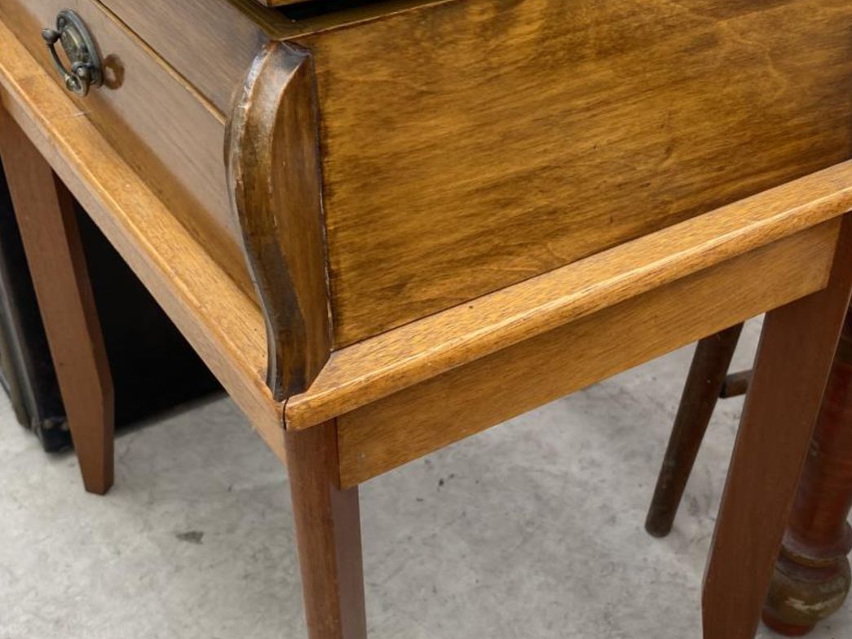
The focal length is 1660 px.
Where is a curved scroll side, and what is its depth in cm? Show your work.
Location: (281, 211)
Edges: (268, 45), (297, 393)
Size in the image = √((297 - 268)² + (393 - 45)²) = 349 px
Actual size ≈ 16.9 cm
Distance from the camera = focal length · actual size / size in the image = 1660 · 16.9 / 349 = 80.4 cm
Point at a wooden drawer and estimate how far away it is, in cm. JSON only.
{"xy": [128, 84], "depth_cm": 102.3}
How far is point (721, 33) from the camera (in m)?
0.95
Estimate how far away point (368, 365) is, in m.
0.89
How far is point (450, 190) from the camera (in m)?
0.88
